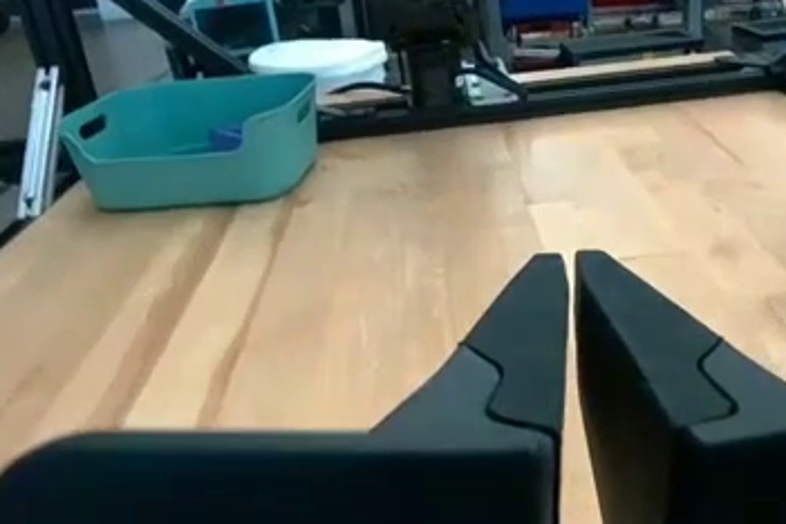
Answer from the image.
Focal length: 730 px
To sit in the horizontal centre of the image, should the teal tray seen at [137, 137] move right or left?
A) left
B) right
B
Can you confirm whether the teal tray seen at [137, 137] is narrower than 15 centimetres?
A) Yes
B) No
B
